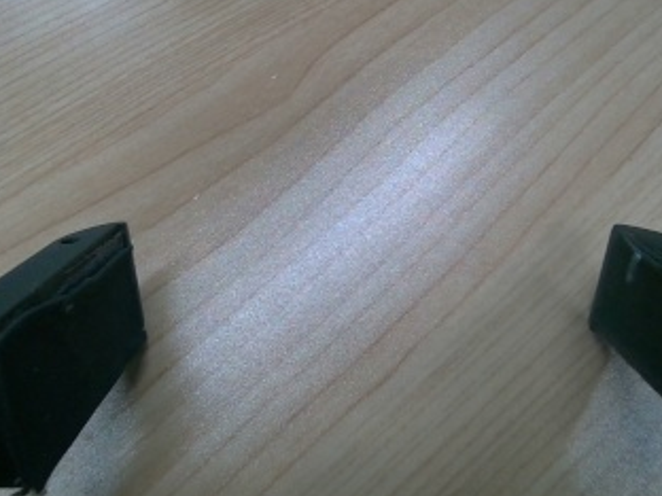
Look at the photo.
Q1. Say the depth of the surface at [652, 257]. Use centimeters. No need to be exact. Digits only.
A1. 7

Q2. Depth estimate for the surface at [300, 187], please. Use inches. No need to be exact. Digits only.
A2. 5

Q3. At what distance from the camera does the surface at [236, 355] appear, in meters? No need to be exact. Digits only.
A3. 0.10

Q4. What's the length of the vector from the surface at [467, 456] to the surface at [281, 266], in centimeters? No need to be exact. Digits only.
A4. 6

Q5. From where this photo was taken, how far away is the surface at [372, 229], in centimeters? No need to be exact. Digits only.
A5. 11

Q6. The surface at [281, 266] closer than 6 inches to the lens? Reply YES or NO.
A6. YES

